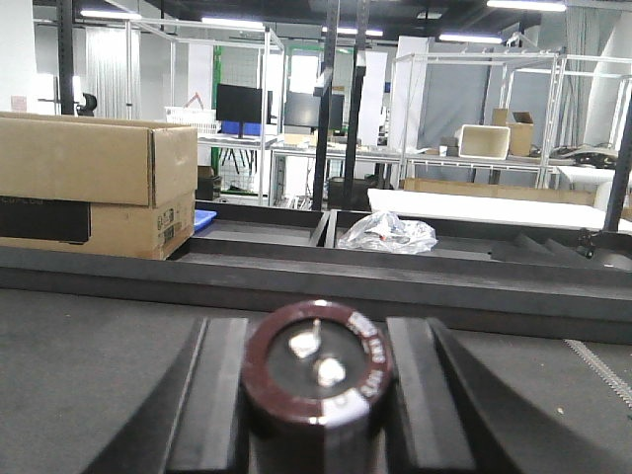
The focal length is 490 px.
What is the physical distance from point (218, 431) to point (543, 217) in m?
2.210

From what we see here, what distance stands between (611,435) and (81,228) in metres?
0.834

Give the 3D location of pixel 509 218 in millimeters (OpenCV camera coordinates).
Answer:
(795, -15, 1993)

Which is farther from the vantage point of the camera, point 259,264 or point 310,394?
point 259,264

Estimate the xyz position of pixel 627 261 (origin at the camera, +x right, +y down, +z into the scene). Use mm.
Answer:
(1076, 134, 1678)

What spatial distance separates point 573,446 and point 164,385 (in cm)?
6.8

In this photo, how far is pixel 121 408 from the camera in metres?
0.556

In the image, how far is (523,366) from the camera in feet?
2.310

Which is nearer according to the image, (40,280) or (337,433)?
(337,433)

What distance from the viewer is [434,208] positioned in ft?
6.976

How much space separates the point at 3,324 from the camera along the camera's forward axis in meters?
0.723

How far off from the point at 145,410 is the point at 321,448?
3.0cm

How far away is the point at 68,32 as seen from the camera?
163.6 cm

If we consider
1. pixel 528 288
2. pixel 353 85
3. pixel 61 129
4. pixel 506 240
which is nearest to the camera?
pixel 61 129

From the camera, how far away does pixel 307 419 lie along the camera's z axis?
0.265 feet

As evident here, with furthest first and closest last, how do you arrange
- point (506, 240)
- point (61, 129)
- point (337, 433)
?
point (506, 240) → point (61, 129) → point (337, 433)

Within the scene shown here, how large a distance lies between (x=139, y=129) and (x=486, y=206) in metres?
1.775

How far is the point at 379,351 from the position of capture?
3.60 inches

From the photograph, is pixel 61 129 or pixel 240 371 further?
pixel 61 129

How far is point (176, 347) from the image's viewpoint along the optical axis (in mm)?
693

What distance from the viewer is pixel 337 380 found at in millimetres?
86

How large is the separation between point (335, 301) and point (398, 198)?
1567mm

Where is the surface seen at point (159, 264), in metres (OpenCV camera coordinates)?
(-0.260, 0.070, 0.813)
